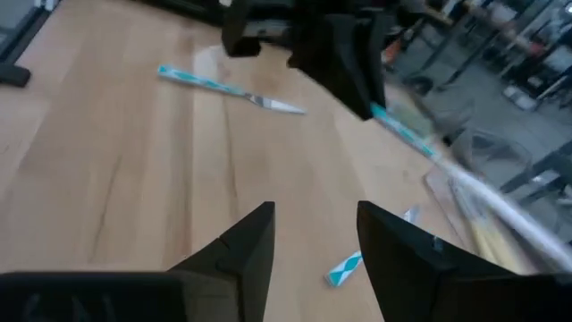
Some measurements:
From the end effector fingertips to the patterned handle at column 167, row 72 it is 14.7 in.
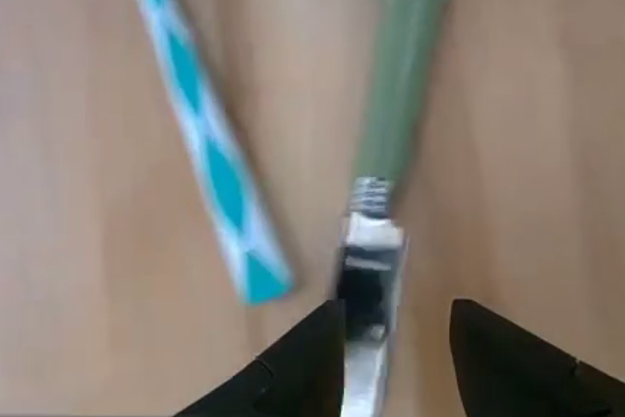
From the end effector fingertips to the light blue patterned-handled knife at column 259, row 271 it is 1.6 in.
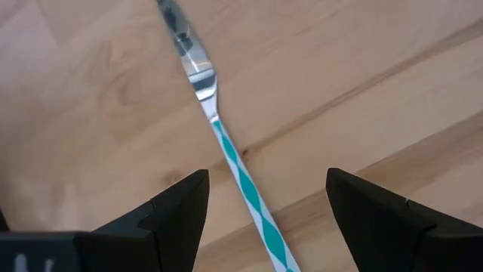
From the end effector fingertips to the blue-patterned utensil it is 4.2 in.
